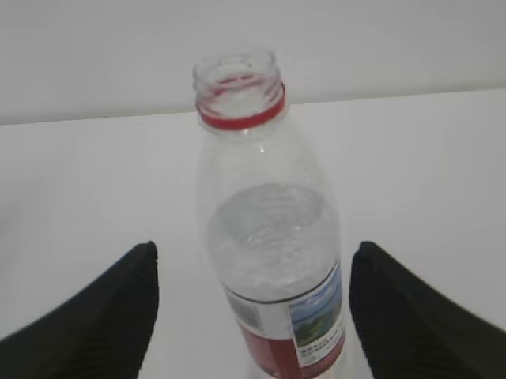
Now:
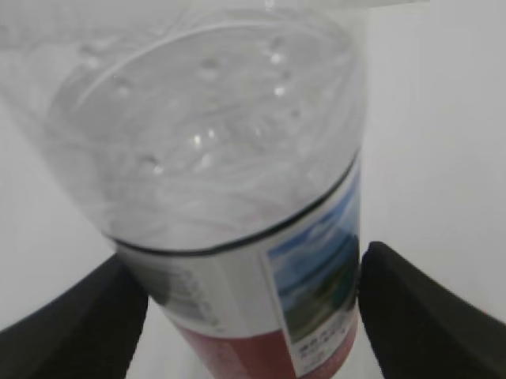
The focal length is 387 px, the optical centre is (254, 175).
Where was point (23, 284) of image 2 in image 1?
hidden
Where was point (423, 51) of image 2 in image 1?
[391, 144]
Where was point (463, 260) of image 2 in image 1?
hidden
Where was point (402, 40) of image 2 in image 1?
[377, 133]
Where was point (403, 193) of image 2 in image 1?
hidden
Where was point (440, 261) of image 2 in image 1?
hidden
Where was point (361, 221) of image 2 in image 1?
[341, 275]
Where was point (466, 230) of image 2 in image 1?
hidden
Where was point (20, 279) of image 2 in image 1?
hidden
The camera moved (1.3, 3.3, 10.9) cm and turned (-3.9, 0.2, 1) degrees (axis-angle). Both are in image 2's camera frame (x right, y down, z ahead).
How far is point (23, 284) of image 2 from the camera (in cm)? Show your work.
In image 1: hidden, so can't triangulate
Depth ≈ 21.8 cm
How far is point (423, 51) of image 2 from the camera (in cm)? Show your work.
In image 1: (391, 144)
Lens distortion: small
Without the rotation = (391, 144) rotated by (3.9, -0.2, -1) degrees = (390, 115)
Parallax in y = 115 − 51 = 64 px
Pixels from centre = 115 − 175 = -60 px
Depth = (focal length × move down − pixels from centre × move ahead) ÷ parallax = (387 × 3.3 − (-60) × 10.9) ÷ 64 = (1277.1 − (-654)) ÷ 64 = 1931.1 ÷ 64 = 30.2 cm
